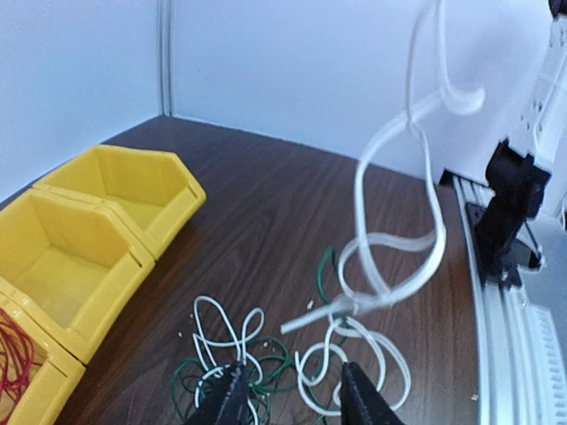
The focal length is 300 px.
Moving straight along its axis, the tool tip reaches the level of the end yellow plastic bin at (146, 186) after 11in.
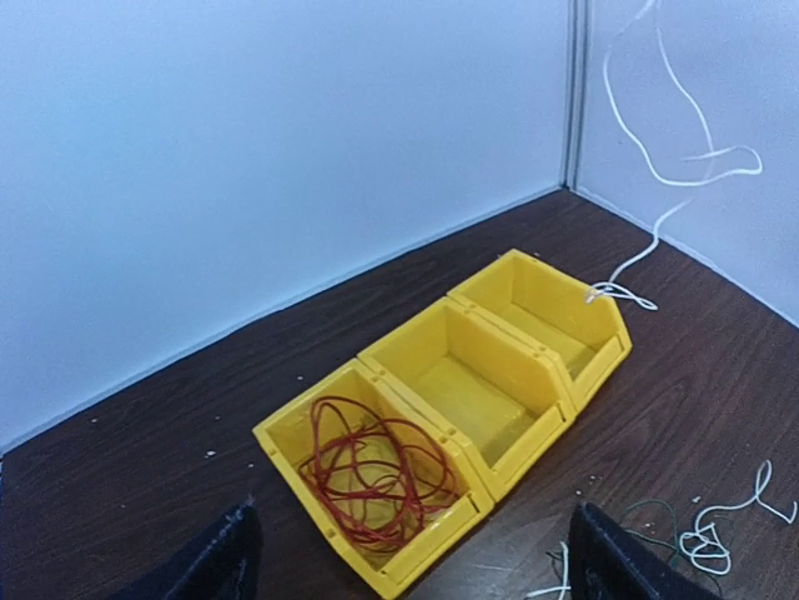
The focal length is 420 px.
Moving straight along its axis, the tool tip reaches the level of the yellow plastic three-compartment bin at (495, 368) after 12in.
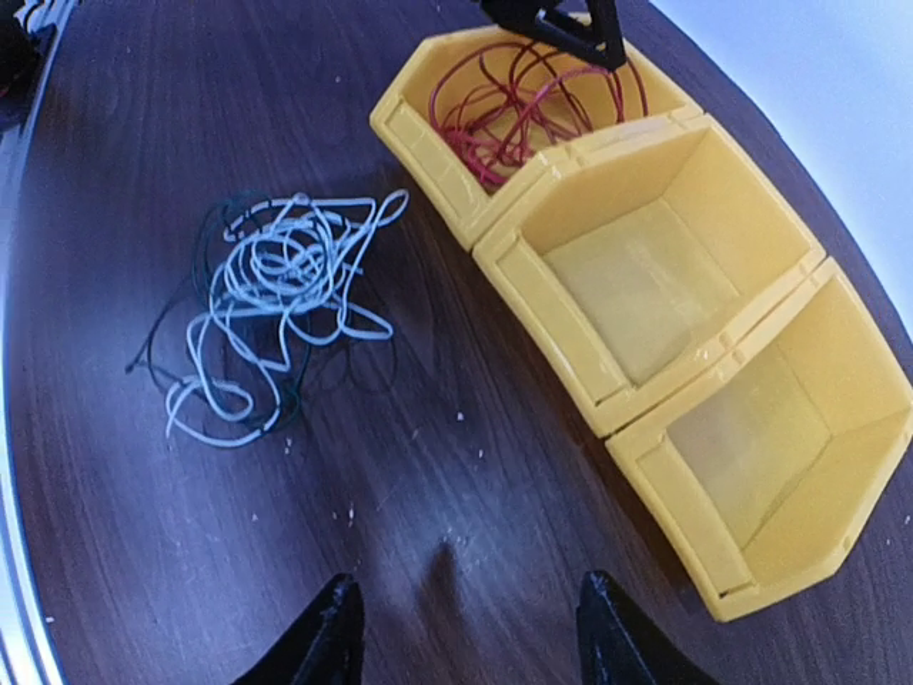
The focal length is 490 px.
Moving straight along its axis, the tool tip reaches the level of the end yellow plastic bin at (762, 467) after 6in.
